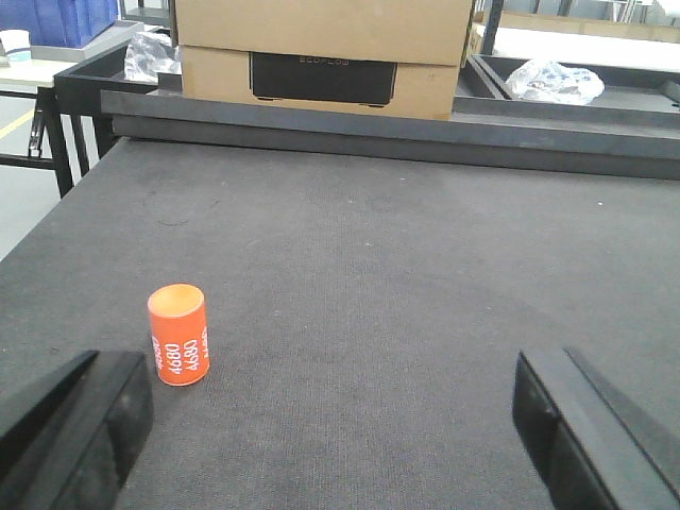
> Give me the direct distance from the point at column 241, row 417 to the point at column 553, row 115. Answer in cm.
101.2
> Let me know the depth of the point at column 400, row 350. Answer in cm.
50.8
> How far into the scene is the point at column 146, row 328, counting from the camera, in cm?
50.5
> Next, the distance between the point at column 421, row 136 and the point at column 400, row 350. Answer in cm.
48.5
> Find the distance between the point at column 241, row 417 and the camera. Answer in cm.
42.5
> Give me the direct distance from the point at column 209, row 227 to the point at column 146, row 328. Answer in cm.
21.0
